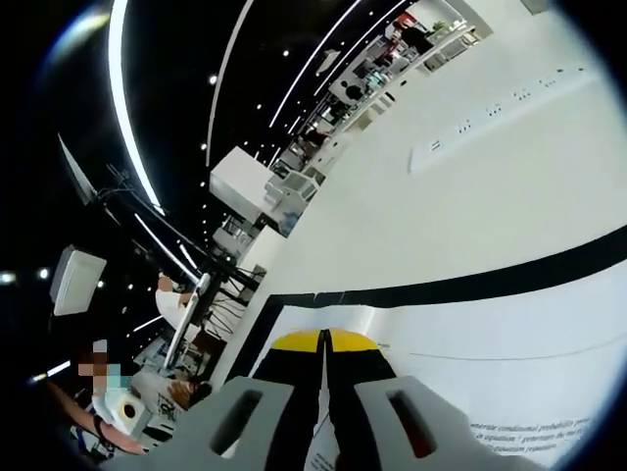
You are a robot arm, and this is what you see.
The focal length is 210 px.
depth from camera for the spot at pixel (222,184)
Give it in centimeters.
395.1

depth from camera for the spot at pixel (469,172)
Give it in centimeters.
11.4

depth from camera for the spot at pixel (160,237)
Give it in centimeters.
39.4

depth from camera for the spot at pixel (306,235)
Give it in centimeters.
40.2

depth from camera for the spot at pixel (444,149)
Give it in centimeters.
15.9

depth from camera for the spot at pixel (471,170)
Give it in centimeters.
11.3

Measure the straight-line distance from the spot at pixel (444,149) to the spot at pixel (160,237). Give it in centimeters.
57.0

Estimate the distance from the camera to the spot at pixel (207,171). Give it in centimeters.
395.0

